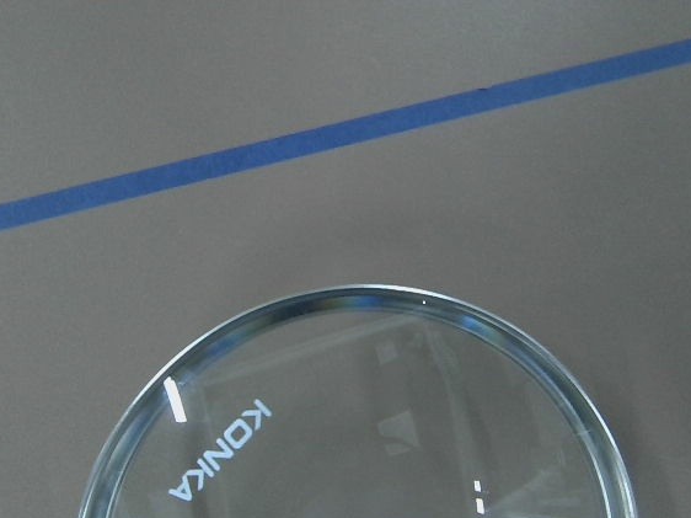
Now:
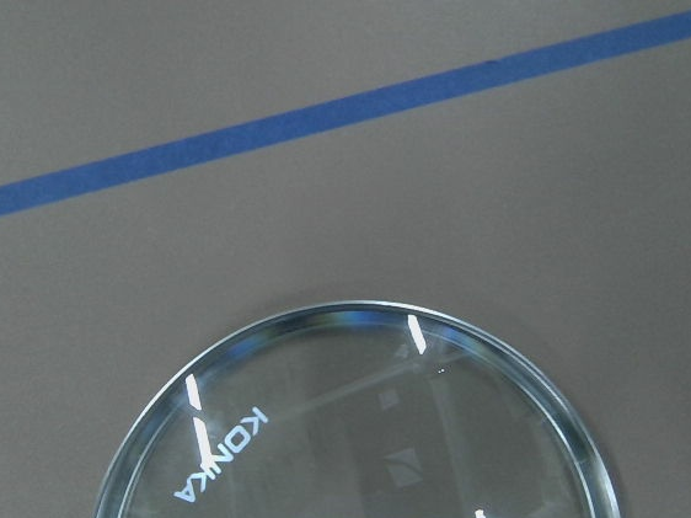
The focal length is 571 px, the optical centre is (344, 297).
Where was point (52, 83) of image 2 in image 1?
[94, 102]
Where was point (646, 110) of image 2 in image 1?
[618, 133]
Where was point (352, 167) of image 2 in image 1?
[359, 181]
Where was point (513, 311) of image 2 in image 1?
[500, 309]
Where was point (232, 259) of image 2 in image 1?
[252, 259]
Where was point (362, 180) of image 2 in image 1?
[367, 191]
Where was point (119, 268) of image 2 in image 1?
[152, 267]
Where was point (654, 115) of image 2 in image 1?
[626, 138]
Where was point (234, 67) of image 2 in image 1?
[256, 91]
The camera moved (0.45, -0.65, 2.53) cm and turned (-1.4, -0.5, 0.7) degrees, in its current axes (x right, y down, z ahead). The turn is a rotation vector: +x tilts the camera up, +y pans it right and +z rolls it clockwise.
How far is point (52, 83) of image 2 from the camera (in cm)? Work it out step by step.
Same point in image 1: (94, 102)
Lens distortion: small
Corrected for the turn = (94, 102) rotated by (1.4, 0.5, -0.7) degrees = (95, 90)
Shift in x = 95 - 52 = 43 px
Pixels from centre = 95 - 344 = -249 px
Depth = (focal length * move right - pixels from centre * move ahead) / shift = (571 * 0.45 - (-249) * 2.53) / 43 = (256.95 - (-629.97)) / 43 = 886.92 / 43 = 20.6 cm
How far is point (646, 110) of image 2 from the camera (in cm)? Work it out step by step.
Same point in image 1: (618, 133)
Lens distortion: small
Corrected for the turn = (618, 133) rotated by (1.4, 0.5, -0.7) degrees = (624, 114)
Shift in x = 624 - 646 = -22 px
Pixels from centre = 624 - 344 = 280 px
Depth = (focal length * move right - pixels from centre * move ahead) / shift = (571 * 0.45 - 280 * 2.53) / (-22) = (256.95 - 708.4) / (-22) = -451.45 / (-22) = 20.5 cm
